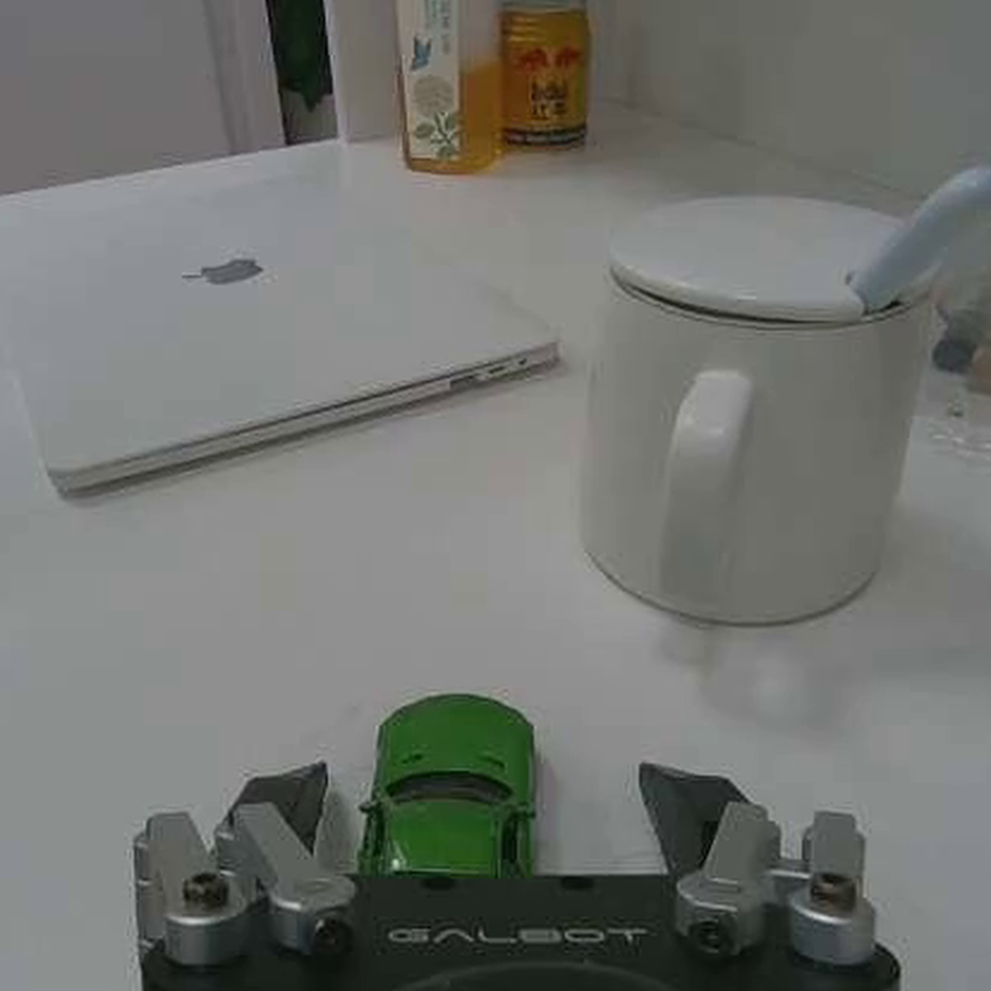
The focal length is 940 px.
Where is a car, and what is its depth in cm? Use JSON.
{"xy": [453, 793], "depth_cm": 20.3}
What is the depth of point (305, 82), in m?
2.323
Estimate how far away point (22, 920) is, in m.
0.206
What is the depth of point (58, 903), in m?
0.209
